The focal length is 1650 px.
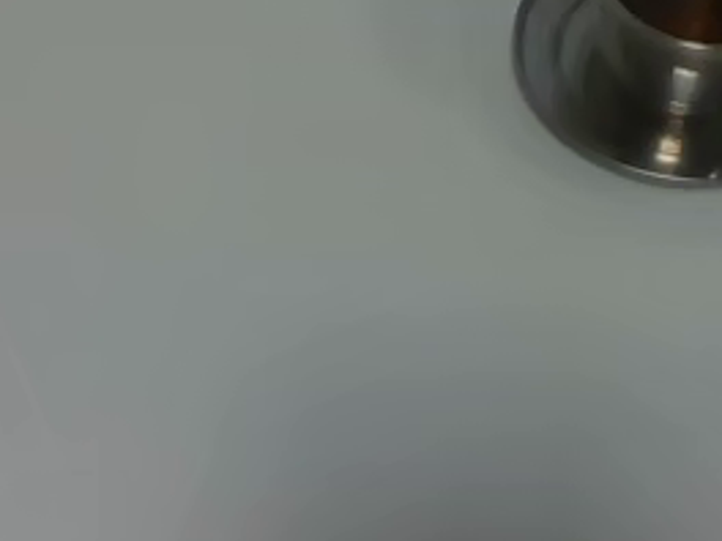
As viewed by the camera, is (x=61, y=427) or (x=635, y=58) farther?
(x=635, y=58)

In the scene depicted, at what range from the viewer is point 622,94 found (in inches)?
16.83

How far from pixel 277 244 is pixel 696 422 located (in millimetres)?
111

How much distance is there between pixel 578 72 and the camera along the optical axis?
0.435m

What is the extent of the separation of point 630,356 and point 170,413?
10.9cm

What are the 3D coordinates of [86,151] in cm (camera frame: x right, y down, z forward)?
(-7.0, -3.1, 43.0)

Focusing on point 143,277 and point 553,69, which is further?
point 553,69

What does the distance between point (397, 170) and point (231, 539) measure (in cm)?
11.0

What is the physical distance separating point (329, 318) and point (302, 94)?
0.072 m

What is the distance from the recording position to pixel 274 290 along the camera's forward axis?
15.96 inches

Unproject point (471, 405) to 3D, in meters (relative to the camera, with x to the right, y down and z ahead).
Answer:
(0.026, 0.032, 0.387)

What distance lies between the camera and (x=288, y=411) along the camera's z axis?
38.6 centimetres

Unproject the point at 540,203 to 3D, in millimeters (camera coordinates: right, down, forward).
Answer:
(46, -17, 421)

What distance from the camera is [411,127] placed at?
1.426ft

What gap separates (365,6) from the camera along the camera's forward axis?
45.9 cm

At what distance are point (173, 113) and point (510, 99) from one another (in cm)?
8.9

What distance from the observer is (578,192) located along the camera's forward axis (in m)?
0.423

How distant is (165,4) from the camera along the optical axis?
1.506 ft

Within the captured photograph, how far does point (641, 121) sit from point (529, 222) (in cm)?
4.0

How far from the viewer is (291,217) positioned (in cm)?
41.8

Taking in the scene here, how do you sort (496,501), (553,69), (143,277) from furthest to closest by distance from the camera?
(553,69) → (143,277) → (496,501)

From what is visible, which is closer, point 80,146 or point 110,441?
point 110,441

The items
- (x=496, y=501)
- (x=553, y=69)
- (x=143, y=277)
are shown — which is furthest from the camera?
(x=553, y=69)
